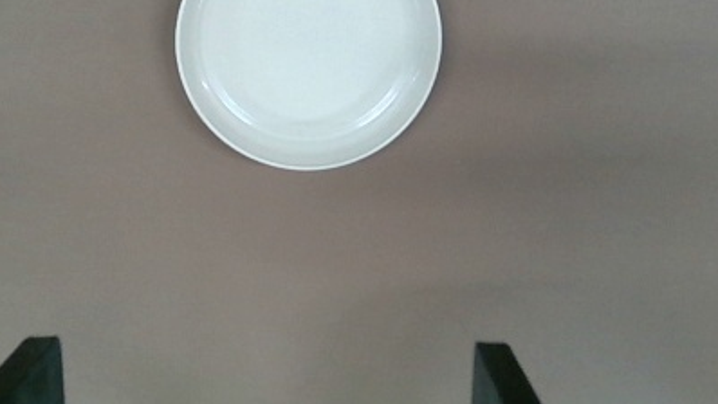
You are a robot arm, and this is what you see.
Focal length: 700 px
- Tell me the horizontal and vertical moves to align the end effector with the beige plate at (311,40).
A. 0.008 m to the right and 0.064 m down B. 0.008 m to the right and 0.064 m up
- B
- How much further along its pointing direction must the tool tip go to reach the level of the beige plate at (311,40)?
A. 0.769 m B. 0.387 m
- B
